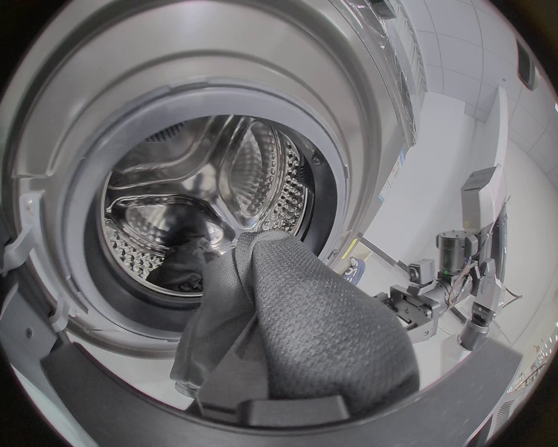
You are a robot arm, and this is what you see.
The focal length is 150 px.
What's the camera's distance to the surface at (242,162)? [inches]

Estimated at 15.4in.

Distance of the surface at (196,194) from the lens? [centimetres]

The depth is 35.1cm.

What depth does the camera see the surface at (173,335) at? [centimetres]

It's about 15.2cm away.

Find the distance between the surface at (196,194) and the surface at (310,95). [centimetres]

My estimate is 34.7cm.

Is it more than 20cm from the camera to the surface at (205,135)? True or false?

True.

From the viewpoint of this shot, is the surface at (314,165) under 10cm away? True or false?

False.

